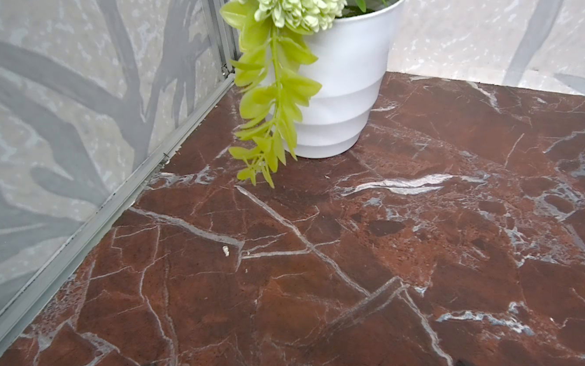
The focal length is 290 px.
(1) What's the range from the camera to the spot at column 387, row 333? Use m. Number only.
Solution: 0.167
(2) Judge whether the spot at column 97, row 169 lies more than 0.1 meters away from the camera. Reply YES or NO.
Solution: YES
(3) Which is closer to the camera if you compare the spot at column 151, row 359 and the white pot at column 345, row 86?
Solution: spot at column 151, row 359
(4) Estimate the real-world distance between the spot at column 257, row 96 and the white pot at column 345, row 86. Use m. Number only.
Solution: 0.084
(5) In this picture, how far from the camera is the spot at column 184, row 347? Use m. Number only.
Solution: 0.170
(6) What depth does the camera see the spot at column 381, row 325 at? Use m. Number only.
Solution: 0.171
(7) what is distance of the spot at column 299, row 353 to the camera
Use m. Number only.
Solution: 0.163
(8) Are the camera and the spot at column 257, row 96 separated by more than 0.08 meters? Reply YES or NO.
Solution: YES
